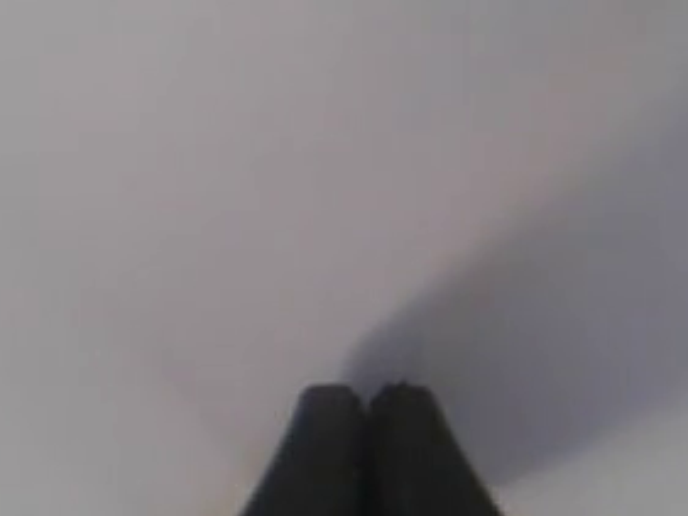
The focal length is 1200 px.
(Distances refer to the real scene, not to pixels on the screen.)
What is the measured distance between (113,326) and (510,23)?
0.050m

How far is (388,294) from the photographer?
12.6 cm

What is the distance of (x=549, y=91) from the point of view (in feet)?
0.404

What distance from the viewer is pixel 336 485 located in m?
0.096

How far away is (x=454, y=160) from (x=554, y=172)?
0.037ft

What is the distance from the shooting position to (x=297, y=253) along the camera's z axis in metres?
0.123

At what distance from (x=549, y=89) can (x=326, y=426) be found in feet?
0.140

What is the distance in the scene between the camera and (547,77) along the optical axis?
0.403 feet

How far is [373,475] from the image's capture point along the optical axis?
0.325 ft

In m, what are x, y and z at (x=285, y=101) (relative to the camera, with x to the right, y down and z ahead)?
(-0.006, -0.015, 0.118)

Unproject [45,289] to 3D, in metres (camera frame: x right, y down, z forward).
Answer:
(-0.029, 0.003, 0.119)

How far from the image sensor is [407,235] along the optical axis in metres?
0.125

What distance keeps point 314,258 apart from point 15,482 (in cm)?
3.7

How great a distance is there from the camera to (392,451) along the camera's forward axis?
102 millimetres

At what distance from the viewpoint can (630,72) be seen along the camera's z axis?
0.408 feet

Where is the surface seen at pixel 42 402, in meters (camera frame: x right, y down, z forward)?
(-0.030, 0.014, 0.122)

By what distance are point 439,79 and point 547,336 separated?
0.102ft
